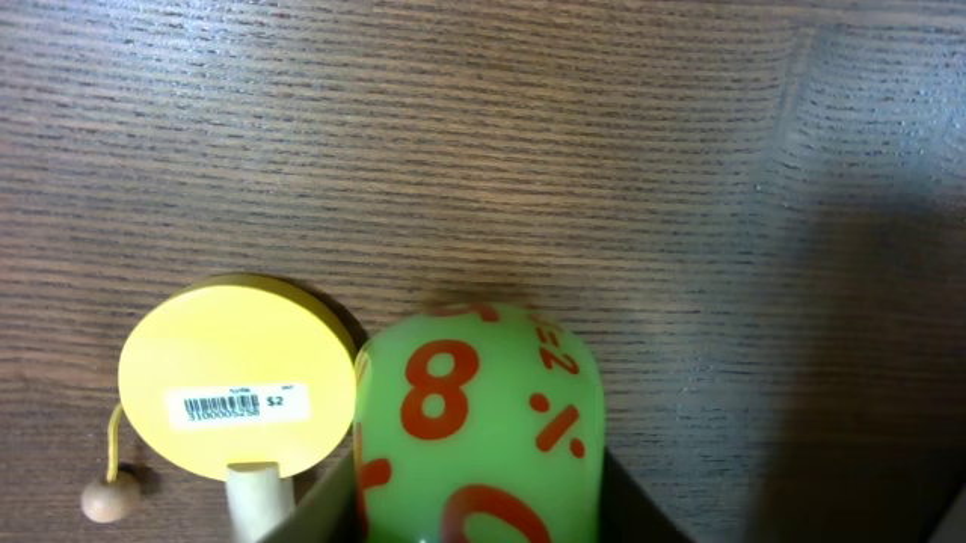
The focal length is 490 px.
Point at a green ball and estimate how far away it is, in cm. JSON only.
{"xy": [477, 436], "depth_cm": 6.6}
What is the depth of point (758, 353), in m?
0.128
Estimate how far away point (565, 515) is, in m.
0.065
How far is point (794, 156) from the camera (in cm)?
10.9
